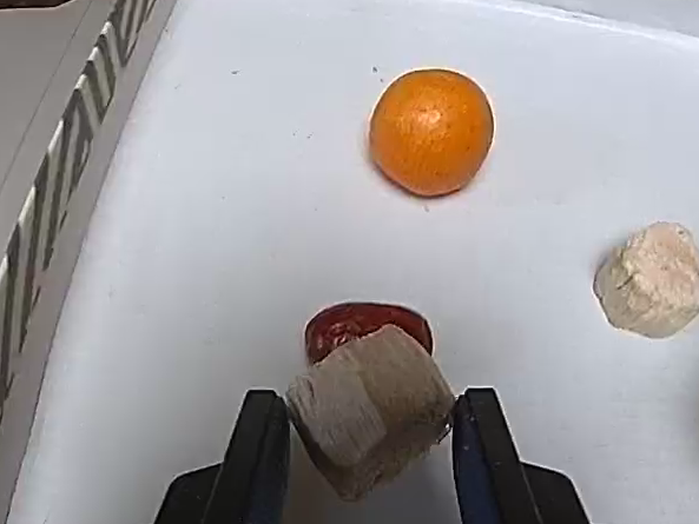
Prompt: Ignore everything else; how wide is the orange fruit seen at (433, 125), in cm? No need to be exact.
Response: 3

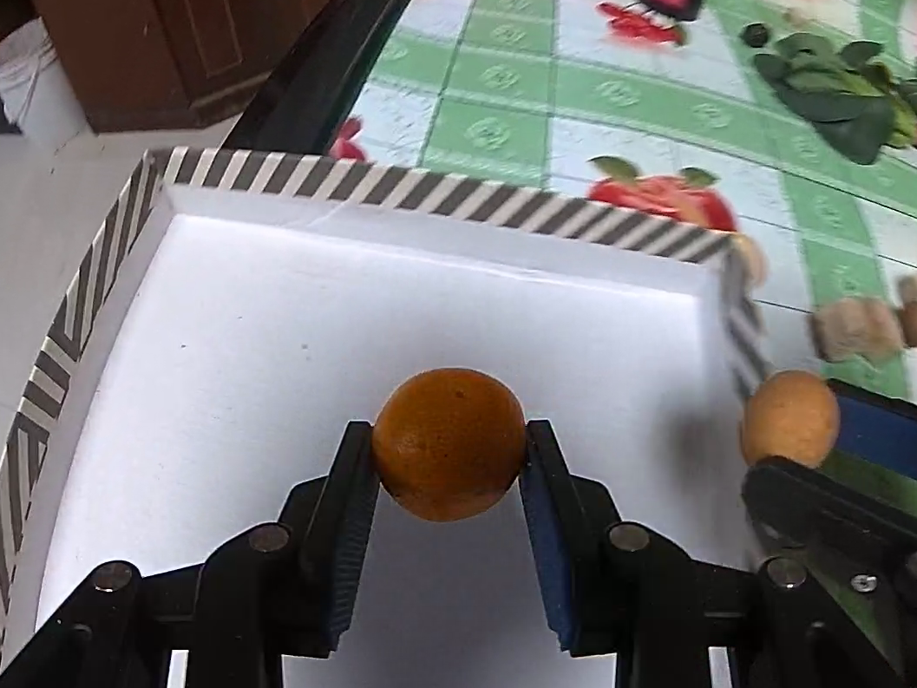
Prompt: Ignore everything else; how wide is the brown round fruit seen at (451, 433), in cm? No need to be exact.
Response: 3

